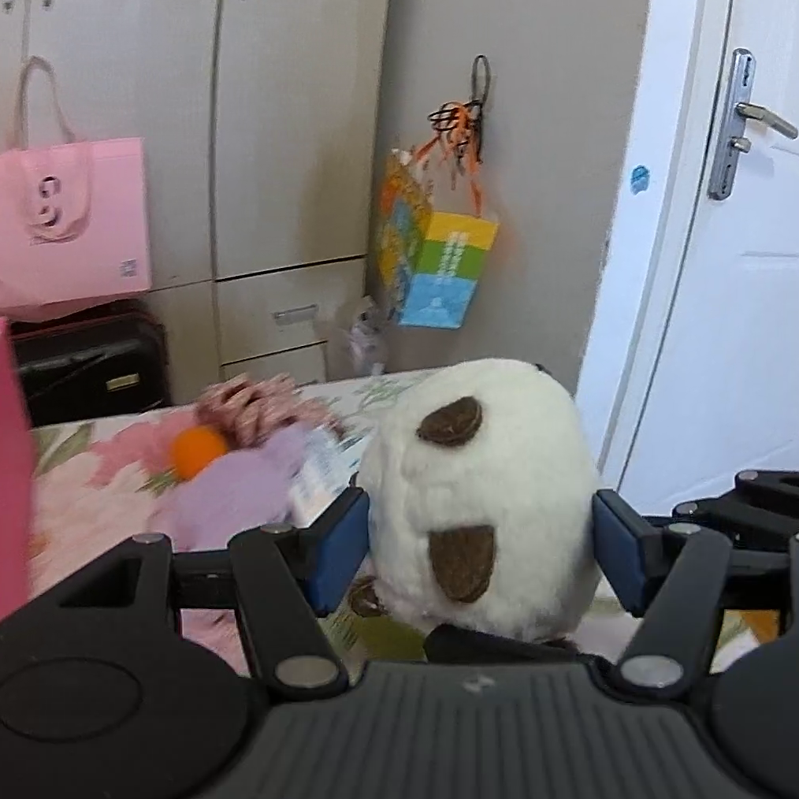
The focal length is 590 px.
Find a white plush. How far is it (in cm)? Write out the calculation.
Position in the image: (527, 477)
Endpoints: (369, 497), (590, 501)
Apparent size = √((590 − 369)² + (501 − 497)²) = 221 px
Actual size ≈ 5.4 cm
Distance = focal length × actual size / apparent size = 590 × 5.4 / 221 = 14.4 cm
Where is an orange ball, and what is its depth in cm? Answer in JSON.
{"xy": [198, 444], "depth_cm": 34.3}
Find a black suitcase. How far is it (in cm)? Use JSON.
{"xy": [98, 363], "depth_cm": 75.0}
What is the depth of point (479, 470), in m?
0.134
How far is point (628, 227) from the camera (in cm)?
71.4
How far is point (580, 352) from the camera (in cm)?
78.5
